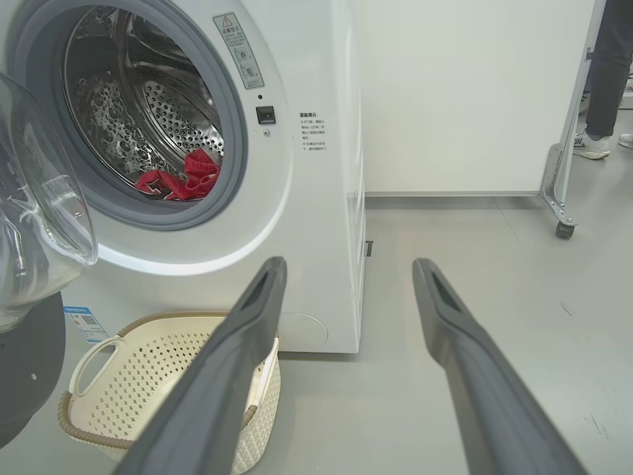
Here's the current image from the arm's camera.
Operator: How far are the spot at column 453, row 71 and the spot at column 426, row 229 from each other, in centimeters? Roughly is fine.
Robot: Around 42 centimeters.
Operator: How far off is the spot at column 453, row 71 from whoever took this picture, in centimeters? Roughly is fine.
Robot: Around 80 centimeters.
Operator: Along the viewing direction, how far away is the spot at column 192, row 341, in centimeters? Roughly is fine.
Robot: Around 56 centimeters.
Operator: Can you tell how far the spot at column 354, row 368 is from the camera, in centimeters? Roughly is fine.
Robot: Around 57 centimeters.
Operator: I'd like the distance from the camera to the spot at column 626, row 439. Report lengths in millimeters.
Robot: Around 413 millimeters.
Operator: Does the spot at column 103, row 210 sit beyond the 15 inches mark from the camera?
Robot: Yes.
